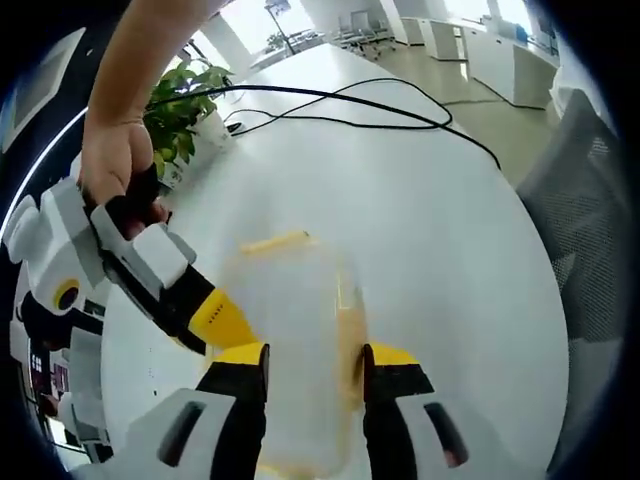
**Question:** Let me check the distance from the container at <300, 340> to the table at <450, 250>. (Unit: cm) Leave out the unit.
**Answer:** 16.9

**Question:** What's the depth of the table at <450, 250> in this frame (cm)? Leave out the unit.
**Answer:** 17.2

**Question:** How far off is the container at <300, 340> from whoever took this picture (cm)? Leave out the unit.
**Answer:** 19.2

